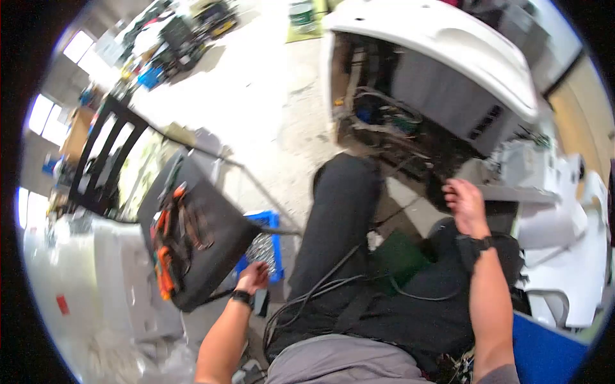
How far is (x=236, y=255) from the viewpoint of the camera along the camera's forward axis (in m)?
0.448

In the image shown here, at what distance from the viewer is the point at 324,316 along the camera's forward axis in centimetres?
32.2

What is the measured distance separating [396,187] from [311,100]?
0.634 metres

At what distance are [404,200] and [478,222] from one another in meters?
0.534

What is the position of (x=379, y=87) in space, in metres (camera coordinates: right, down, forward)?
(0.158, -0.317, 0.466)

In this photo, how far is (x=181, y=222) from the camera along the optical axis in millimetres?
450

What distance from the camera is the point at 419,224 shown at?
78.1cm

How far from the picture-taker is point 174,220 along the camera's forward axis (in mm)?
450

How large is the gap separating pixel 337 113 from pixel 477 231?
2.309 ft

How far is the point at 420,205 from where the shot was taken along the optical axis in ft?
2.679

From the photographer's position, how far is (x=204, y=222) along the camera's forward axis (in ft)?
1.442

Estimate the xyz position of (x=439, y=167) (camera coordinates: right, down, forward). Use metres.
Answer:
(0.453, -0.134, 0.658)

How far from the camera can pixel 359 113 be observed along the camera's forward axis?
0.652m

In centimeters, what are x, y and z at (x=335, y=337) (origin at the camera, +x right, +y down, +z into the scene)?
(2.4, 24.7, 29.9)

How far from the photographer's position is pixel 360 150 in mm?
831
